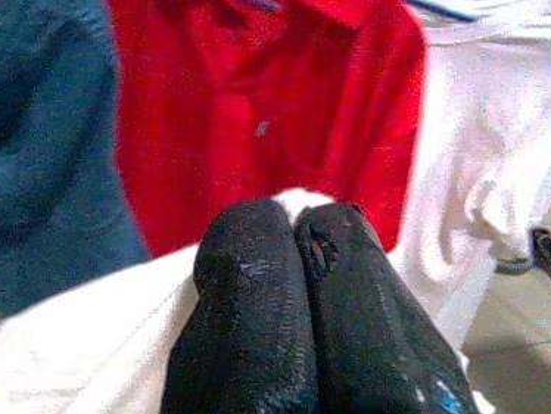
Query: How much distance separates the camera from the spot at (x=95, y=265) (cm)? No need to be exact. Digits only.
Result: 51
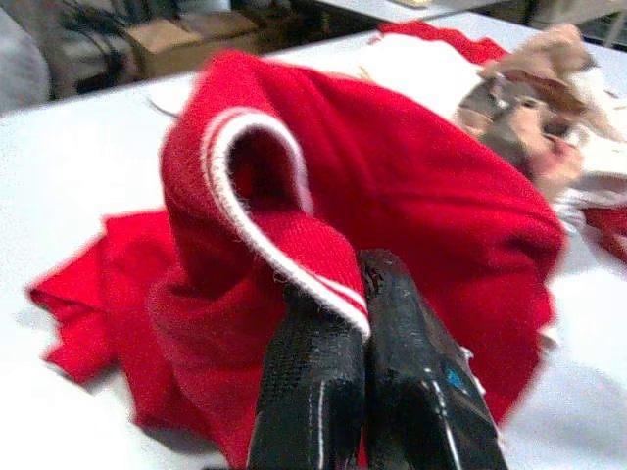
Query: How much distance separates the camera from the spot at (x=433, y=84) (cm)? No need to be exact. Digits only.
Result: 39
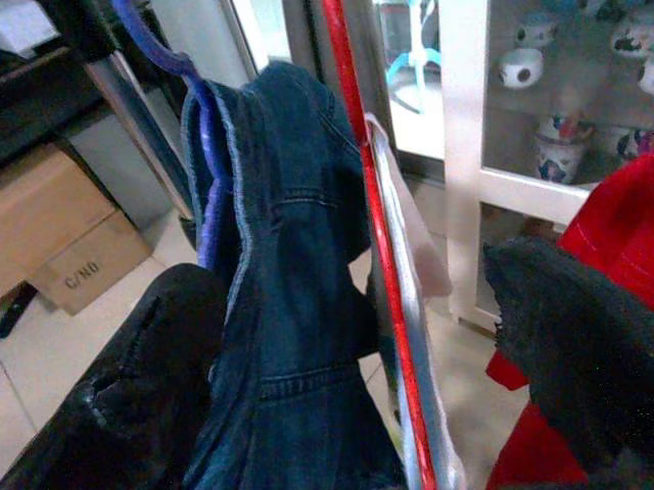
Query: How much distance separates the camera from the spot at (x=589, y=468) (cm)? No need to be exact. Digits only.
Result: 7
